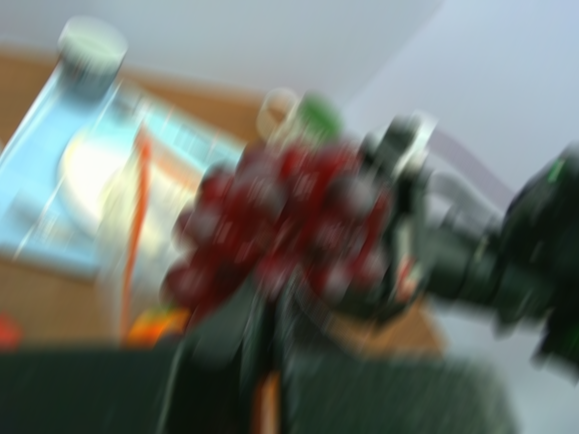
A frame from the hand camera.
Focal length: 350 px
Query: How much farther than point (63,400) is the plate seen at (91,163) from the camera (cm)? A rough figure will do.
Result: 41 cm.
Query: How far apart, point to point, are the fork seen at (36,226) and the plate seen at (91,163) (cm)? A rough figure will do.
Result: 11 cm.
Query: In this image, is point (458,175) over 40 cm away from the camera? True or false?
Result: True.
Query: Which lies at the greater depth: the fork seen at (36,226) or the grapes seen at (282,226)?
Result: The fork.
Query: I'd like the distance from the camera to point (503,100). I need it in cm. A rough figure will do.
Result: 66 cm.
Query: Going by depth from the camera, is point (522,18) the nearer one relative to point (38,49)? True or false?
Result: False.
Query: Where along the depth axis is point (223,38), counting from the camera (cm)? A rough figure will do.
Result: 59 cm.
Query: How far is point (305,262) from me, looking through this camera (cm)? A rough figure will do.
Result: 14 cm.
